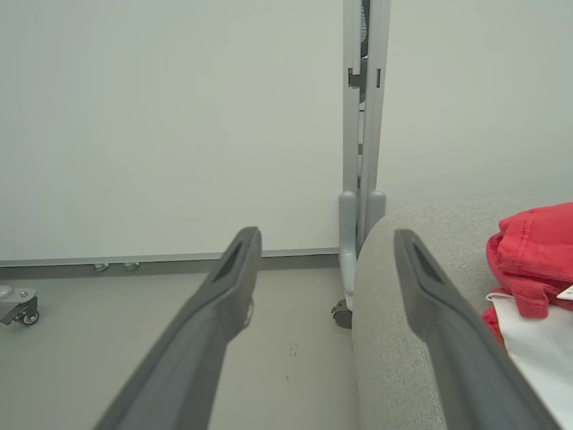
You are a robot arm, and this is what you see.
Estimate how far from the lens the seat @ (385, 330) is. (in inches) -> ~13.7 inches
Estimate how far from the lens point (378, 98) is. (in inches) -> ~25.9 inches
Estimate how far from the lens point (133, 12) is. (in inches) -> ~24.0 inches
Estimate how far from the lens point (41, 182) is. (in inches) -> ~31.0 inches
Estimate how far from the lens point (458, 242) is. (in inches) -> ~14.7 inches
